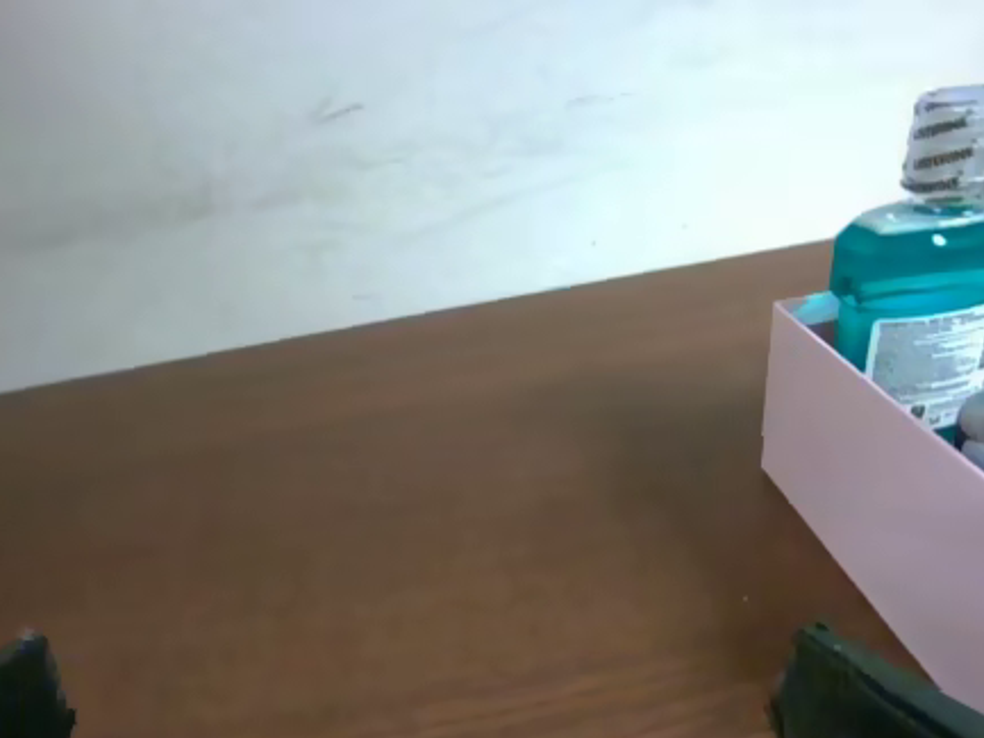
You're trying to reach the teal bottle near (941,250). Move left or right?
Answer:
Right
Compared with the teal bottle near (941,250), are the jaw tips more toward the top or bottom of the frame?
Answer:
Bottom
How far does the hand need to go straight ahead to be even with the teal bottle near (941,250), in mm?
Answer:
~202 mm
